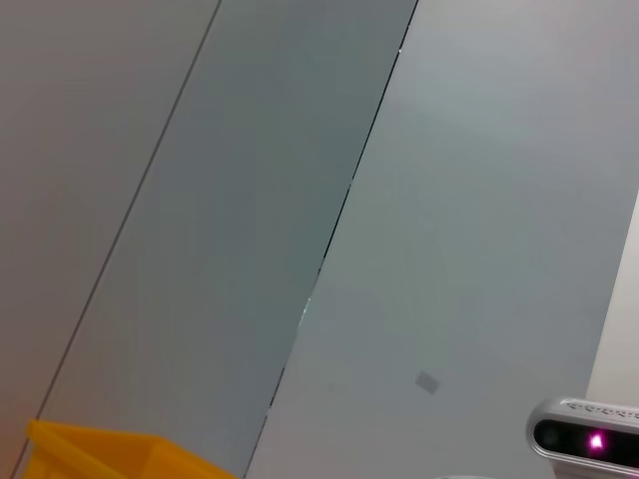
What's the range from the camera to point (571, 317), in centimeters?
approximately 85 cm

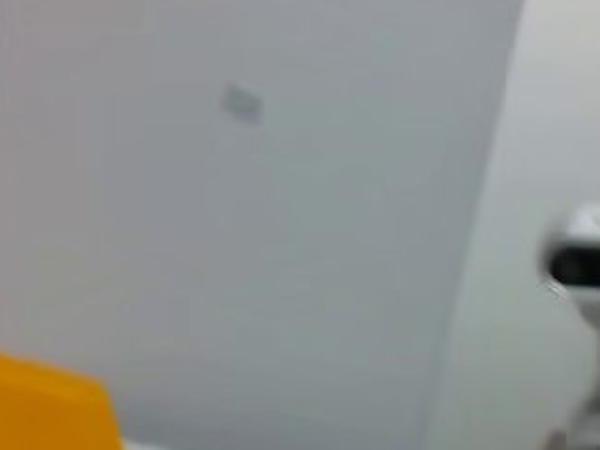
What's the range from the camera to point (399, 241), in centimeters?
approximately 91 cm

